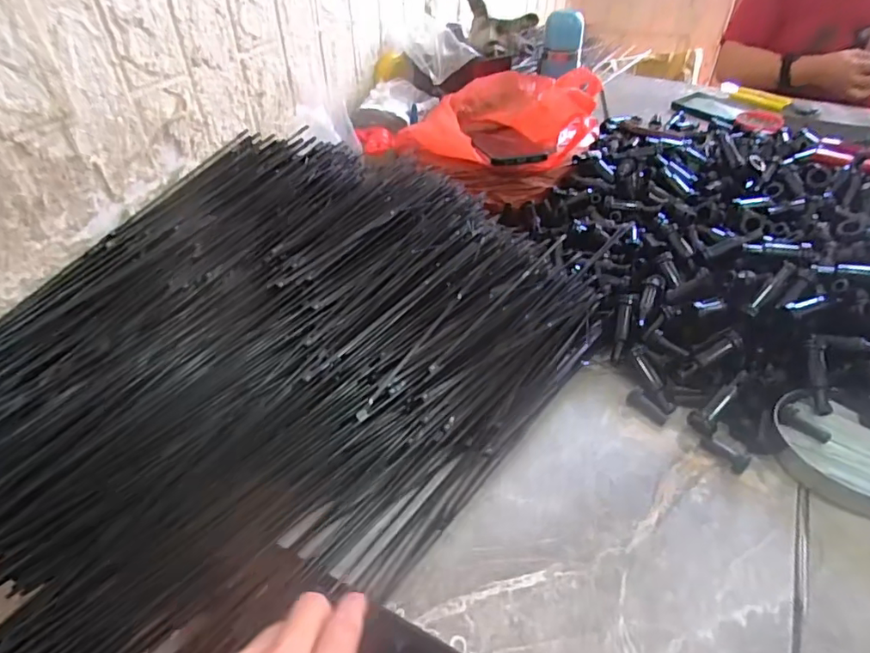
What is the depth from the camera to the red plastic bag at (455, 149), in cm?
80.6
